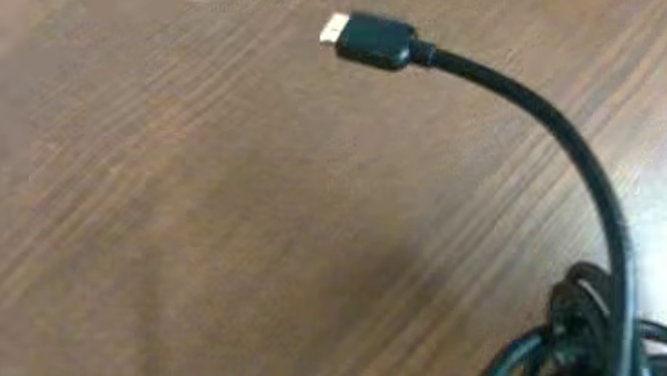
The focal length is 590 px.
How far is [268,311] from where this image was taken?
10.96 inches

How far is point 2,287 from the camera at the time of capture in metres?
0.281

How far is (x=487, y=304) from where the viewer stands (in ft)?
0.921

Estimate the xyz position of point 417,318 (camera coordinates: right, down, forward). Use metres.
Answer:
(0.040, 0.063, 0.278)

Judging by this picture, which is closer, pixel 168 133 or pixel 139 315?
pixel 139 315

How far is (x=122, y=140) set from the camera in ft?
1.017

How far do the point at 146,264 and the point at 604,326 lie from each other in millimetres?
212

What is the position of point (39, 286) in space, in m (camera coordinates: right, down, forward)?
(-0.136, 0.046, 0.282)

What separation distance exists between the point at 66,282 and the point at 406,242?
16.2 centimetres

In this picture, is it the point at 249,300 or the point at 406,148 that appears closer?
the point at 249,300

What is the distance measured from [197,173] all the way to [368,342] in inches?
4.71

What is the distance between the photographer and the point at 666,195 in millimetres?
304

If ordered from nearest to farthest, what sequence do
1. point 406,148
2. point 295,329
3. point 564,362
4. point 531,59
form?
point 564,362
point 295,329
point 406,148
point 531,59

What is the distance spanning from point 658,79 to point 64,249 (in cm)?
33.1

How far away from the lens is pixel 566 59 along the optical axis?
334 mm

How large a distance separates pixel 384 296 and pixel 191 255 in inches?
3.73

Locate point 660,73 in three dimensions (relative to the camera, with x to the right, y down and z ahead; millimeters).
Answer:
(190, -67, 332)

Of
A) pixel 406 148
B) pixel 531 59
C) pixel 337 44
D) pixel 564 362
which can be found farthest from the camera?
pixel 531 59

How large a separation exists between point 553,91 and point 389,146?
0.327 feet

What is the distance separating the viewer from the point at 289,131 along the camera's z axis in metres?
0.314

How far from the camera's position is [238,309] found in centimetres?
27.9

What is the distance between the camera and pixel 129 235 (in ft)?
0.956

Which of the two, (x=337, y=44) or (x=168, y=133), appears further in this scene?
(x=168, y=133)
